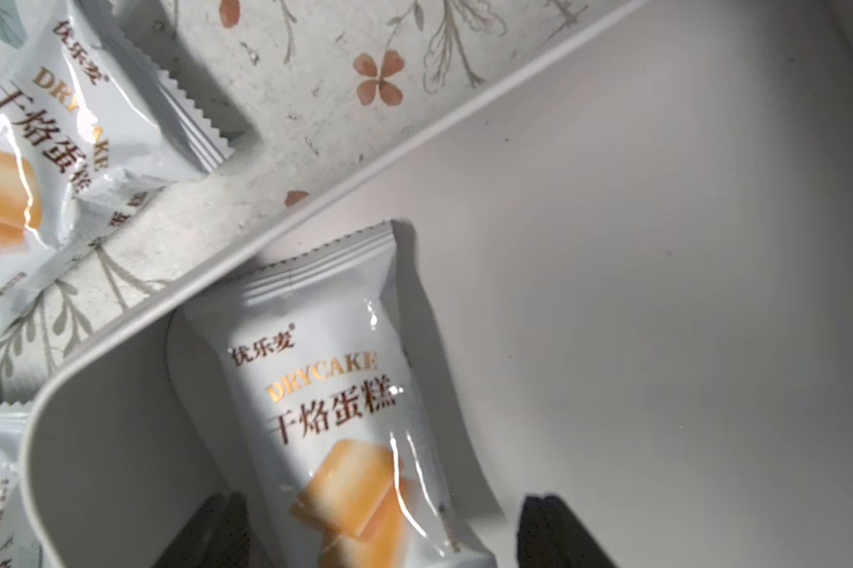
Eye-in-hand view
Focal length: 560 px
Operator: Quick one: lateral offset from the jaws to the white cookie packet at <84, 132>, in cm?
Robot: 7.5 to the left
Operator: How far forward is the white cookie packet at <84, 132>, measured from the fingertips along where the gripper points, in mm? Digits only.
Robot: 65
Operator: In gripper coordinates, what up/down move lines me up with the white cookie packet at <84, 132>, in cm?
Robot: 4.3 up
